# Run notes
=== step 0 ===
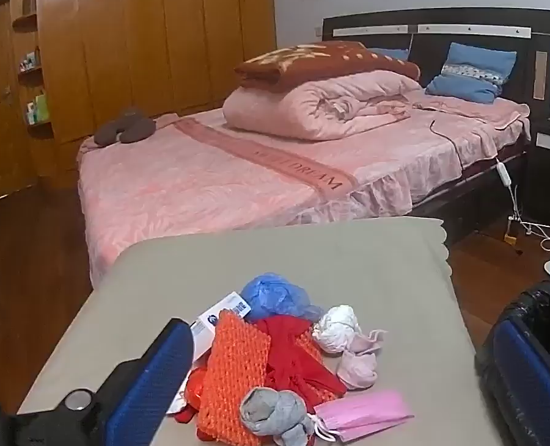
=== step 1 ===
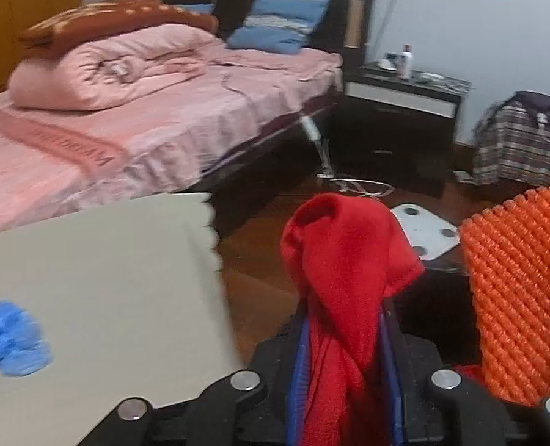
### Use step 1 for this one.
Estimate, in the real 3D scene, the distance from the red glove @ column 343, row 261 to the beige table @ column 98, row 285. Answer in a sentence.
That's roughly 0.33 metres.

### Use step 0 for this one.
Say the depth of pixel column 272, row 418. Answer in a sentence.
It's about 0.27 metres away.

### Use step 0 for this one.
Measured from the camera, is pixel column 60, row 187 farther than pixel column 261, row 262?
Yes

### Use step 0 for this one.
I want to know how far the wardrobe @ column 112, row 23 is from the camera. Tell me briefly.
About 2.68 metres.

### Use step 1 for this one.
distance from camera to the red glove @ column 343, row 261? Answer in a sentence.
The depth is 0.12 metres.

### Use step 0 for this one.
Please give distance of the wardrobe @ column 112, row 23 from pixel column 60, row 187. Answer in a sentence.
They're about 1.47 metres apart.

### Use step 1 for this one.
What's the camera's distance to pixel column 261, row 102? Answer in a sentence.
It's 1.25 metres away.

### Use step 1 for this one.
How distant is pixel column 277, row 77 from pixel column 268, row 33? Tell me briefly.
0.37 metres

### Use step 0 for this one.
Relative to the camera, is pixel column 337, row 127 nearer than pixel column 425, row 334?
No

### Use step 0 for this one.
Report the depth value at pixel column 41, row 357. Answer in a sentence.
Pixel column 41, row 357 sits about 1.24 metres away.

